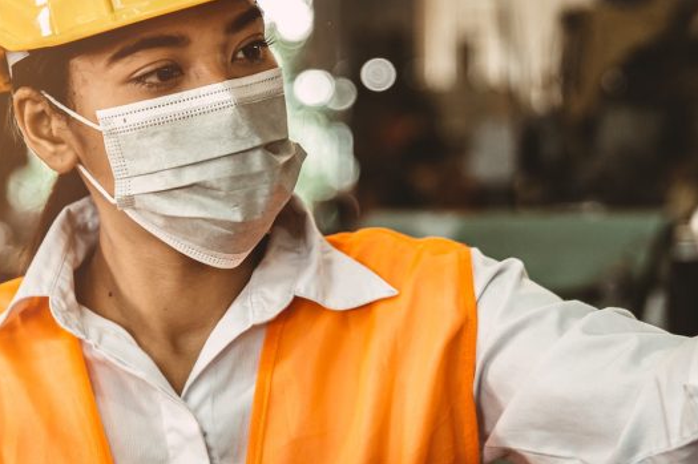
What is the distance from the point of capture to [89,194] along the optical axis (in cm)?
158

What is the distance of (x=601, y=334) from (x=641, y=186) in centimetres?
287

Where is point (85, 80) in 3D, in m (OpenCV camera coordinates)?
(-0.25, -0.15, 1.44)

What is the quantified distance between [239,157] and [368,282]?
18cm

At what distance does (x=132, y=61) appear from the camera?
1.41m

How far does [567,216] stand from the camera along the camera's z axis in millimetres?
2563

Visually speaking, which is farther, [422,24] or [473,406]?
[422,24]

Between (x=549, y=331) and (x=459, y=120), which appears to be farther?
(x=459, y=120)

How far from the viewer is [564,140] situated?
432cm

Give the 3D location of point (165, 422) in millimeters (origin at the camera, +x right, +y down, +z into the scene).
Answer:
(-174, 181, 1416)

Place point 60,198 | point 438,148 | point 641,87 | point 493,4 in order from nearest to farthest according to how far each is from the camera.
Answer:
point 60,198 < point 641,87 < point 438,148 < point 493,4

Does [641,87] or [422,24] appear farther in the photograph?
[422,24]

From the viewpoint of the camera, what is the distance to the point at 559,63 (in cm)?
485

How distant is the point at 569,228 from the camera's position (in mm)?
2495

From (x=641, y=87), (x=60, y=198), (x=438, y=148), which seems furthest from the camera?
(x=438, y=148)

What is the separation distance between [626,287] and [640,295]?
0.05 metres

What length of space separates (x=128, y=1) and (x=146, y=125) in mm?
117

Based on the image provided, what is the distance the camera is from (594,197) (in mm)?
4140

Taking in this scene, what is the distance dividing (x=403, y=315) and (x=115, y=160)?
0.31 m

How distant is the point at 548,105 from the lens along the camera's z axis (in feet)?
16.8

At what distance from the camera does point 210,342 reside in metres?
1.43

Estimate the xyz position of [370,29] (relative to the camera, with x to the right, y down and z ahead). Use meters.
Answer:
(0.11, -1.00, 7.33)

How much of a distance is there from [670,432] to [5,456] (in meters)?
0.62
